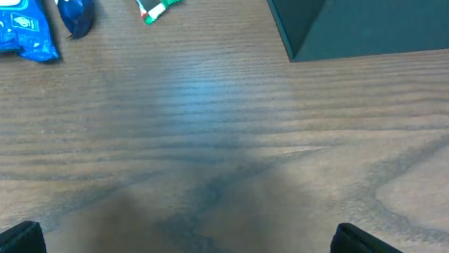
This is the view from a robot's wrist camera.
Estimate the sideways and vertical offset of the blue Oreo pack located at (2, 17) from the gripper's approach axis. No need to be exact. Left 11 cm; up 5 cm.
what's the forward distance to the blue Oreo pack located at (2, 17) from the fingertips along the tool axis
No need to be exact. ~14 cm.
